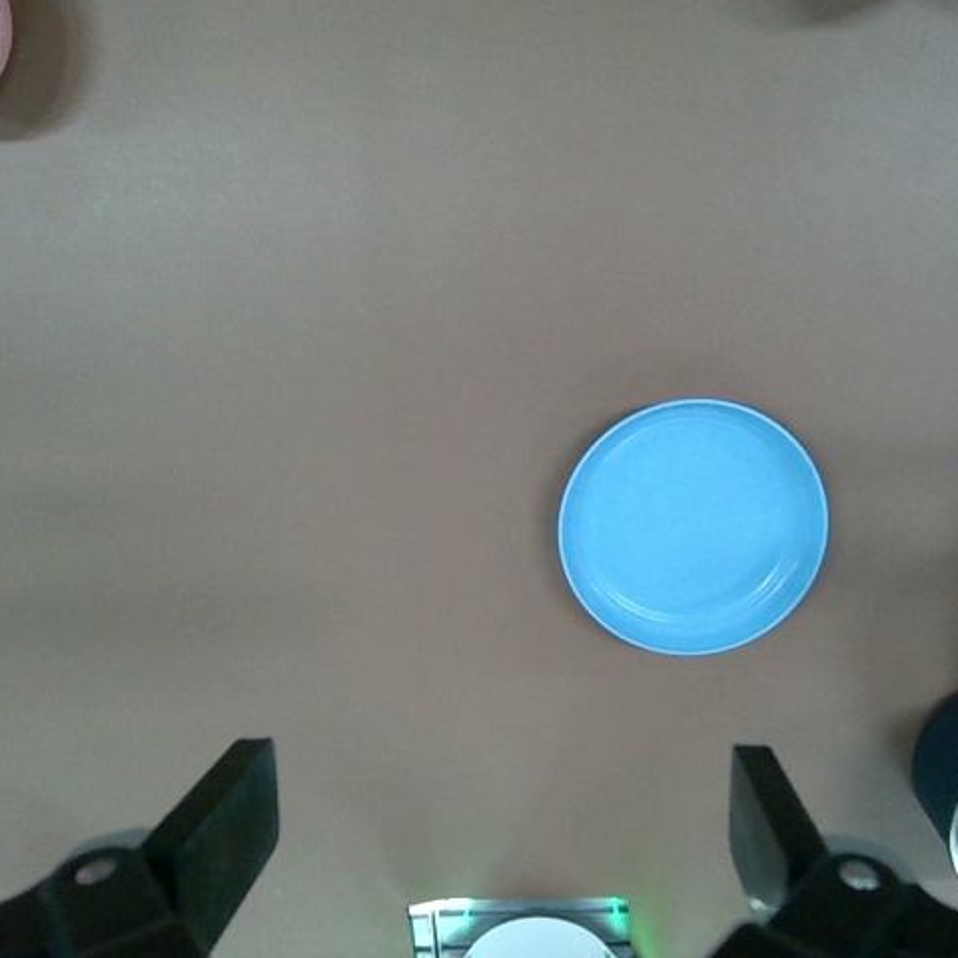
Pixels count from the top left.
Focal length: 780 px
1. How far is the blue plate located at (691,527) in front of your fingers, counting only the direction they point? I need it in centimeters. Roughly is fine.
42
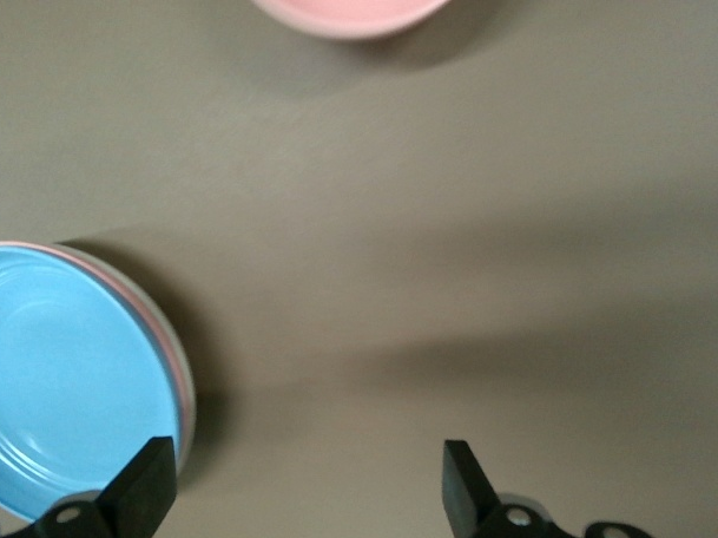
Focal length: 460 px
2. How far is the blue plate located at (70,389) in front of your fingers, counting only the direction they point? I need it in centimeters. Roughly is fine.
14
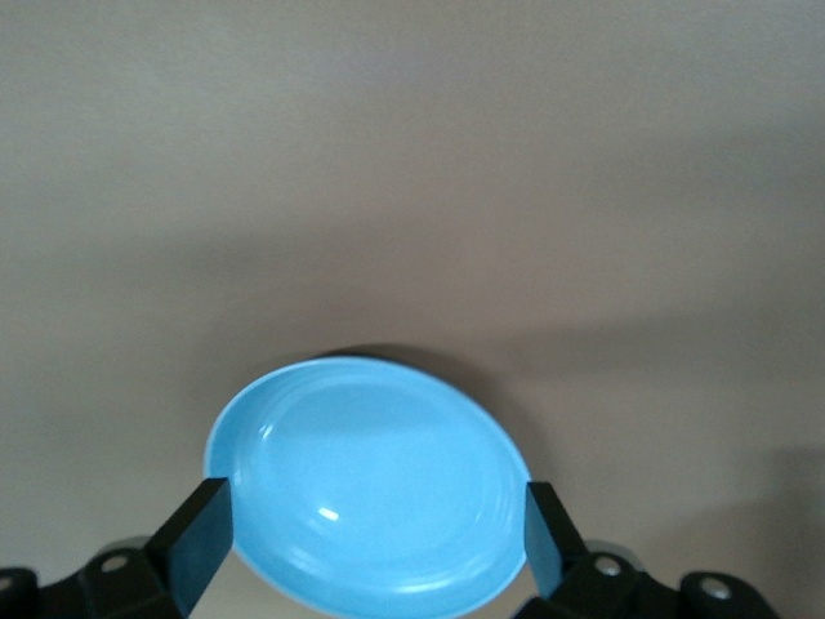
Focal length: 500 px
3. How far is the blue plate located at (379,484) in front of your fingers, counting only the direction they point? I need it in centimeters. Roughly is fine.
14
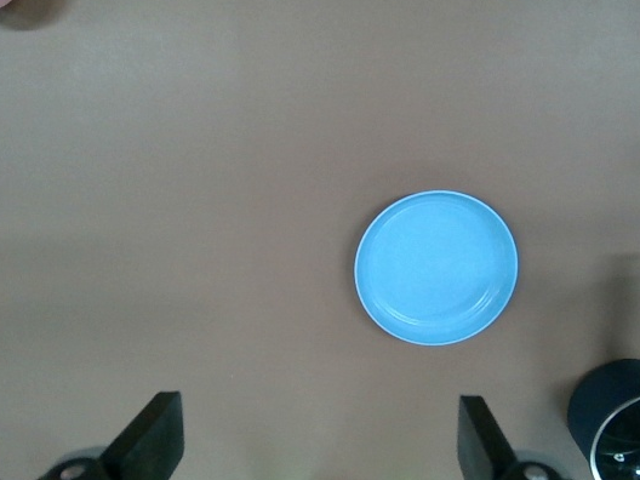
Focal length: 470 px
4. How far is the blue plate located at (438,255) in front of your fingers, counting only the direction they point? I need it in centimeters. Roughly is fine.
42
